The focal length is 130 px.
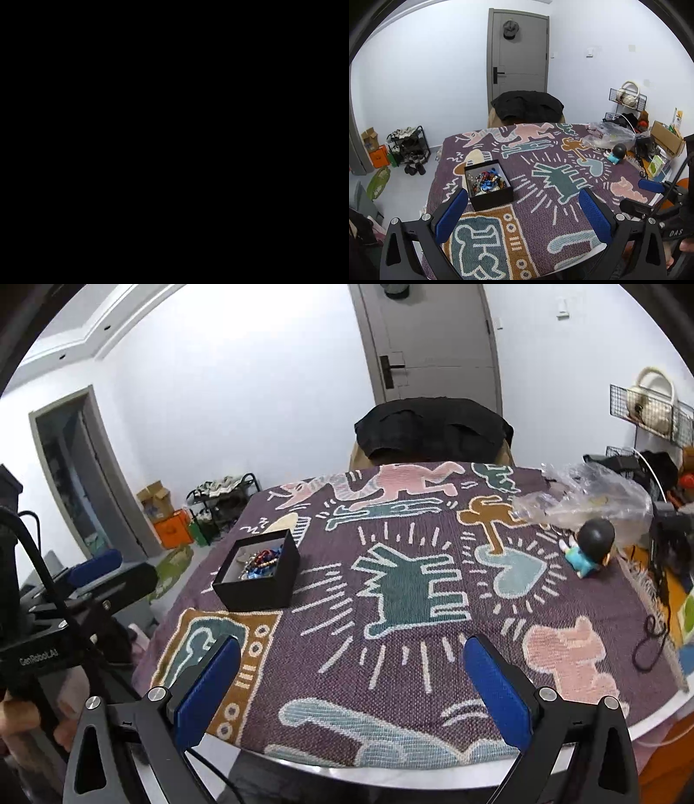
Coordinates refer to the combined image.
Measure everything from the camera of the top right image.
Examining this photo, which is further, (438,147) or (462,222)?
(438,147)

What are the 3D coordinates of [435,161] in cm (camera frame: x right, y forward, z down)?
(-122.4, 157.4, 16.9)

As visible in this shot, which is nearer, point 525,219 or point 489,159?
point 525,219

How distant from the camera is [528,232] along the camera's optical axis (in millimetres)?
250

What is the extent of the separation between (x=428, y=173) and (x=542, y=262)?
173.1 cm

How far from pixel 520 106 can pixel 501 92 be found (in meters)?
1.048

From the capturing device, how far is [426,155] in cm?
158.1

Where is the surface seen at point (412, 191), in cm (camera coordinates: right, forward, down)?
(-128.0, 109.7, 48.5)

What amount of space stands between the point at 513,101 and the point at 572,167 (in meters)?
0.572

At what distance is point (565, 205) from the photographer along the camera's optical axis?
1.012ft

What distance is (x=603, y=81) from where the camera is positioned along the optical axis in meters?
0.902

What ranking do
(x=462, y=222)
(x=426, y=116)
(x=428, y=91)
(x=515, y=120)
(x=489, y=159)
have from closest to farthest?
(x=462, y=222)
(x=489, y=159)
(x=515, y=120)
(x=428, y=91)
(x=426, y=116)

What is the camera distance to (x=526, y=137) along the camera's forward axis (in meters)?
0.621

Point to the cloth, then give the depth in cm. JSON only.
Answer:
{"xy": [543, 155], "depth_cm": 50.1}

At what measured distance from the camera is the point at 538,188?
363 mm

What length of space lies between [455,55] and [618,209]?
198.8cm

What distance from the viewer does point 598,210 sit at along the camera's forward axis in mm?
75

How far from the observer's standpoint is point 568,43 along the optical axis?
1124 millimetres
